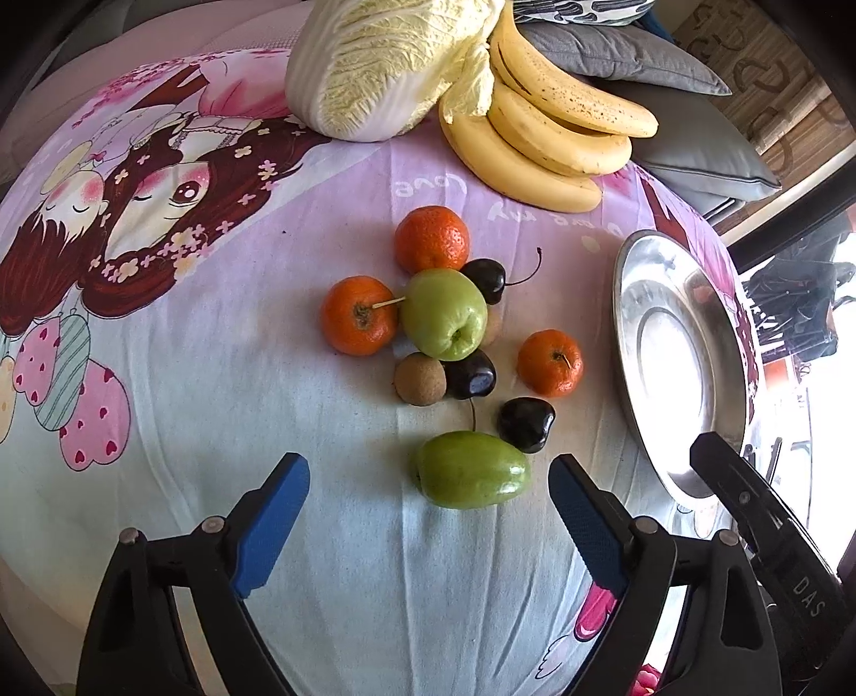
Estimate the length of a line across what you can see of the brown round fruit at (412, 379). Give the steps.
Physical size ≈ 2.4 cm
Endpoints: (394, 379), (445, 379)
Size in the image = 445 - 394 = 51 px
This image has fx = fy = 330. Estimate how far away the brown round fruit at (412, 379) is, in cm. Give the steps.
Depth = focal length · physical size / size in the image = 330 · 2.4 / 51 = 15.5 cm
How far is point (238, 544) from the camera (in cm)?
6.1
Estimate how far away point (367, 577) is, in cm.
12.7
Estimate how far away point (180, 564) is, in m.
0.051
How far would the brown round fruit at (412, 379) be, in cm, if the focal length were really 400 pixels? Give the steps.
Depth = focal length · physical size / size in the image = 400 · 2.4 / 51 = 18.8 cm
